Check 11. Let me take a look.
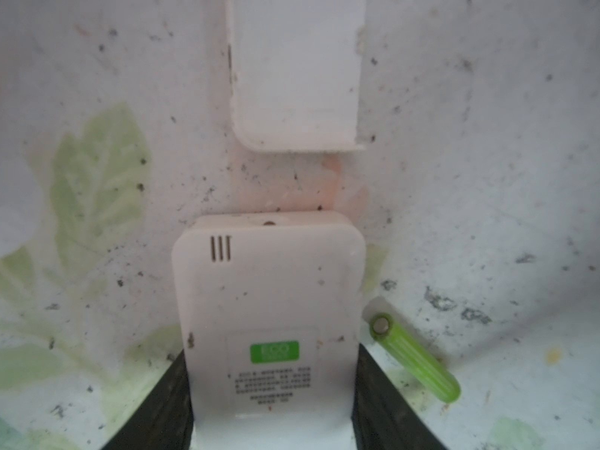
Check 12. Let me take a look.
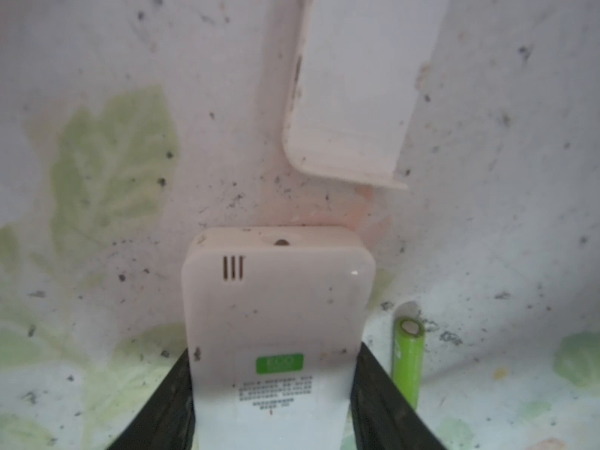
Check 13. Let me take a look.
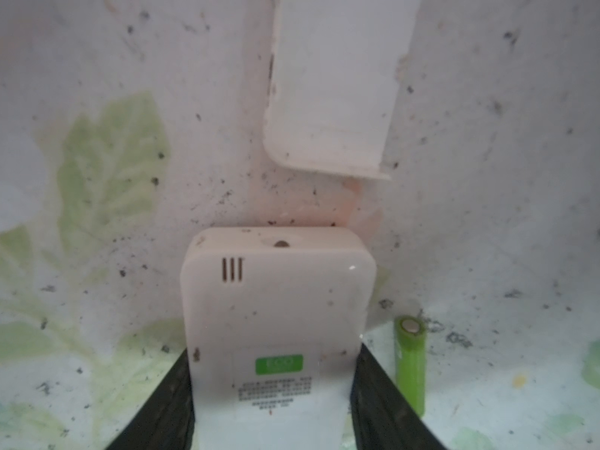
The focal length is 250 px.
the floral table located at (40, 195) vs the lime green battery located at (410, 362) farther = the lime green battery
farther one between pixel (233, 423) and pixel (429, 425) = pixel (429, 425)
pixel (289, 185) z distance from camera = 3.0 inches
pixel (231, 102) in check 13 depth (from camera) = 2.6 inches
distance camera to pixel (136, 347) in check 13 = 3.6 inches
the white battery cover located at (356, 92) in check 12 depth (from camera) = 2.6 inches
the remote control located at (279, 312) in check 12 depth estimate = 2.8 inches
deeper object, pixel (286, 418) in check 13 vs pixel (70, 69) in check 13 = pixel (286, 418) in check 13
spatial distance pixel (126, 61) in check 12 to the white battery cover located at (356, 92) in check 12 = 2.2 inches
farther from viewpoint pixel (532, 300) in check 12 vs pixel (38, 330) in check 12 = pixel (532, 300) in check 12
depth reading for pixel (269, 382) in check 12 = 3.1 inches
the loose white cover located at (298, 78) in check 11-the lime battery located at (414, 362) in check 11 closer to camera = the loose white cover
